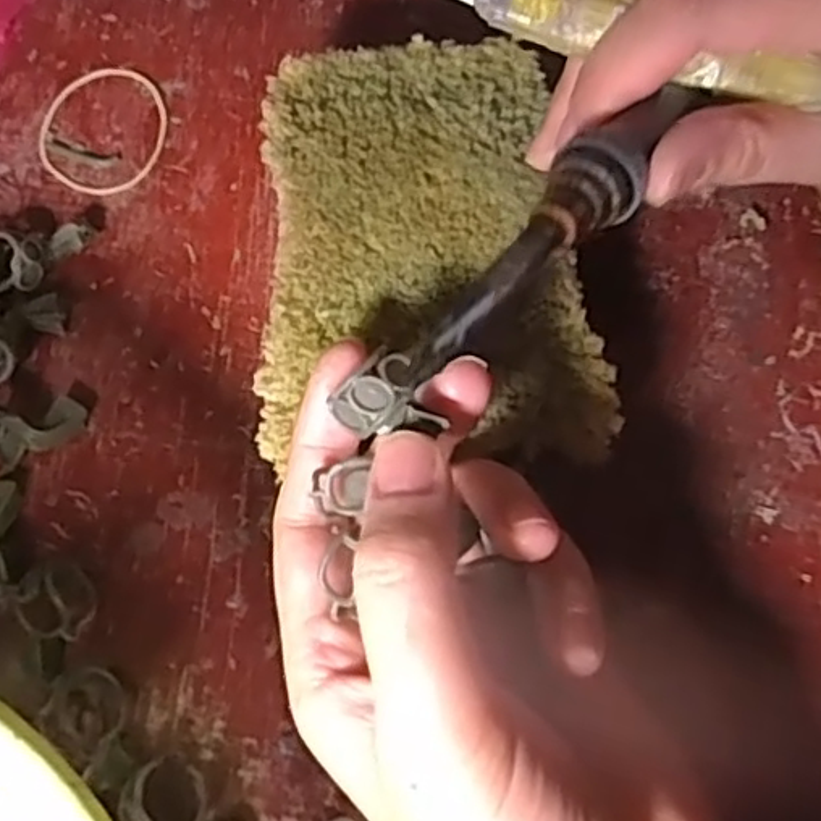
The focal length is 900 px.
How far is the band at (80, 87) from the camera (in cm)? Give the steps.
Opposite edges: (37, 133), (169, 133)
Physical size: about 4.8 cm
Apparent size = 169 - 37 = 132 px
Depth = focal length * physical size / apparent size = 900 * 4.8 / 132 = 32.7 cm
